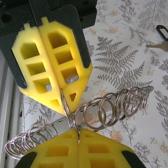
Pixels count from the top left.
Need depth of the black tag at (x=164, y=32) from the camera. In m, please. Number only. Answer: 0.301
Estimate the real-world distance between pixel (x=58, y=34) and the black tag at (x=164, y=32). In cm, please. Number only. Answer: 29.9
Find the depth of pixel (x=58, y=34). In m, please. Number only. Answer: 0.085
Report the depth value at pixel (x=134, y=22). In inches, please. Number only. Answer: 12.7
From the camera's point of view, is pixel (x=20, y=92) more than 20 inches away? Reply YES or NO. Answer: NO
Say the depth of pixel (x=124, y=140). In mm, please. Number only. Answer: 212
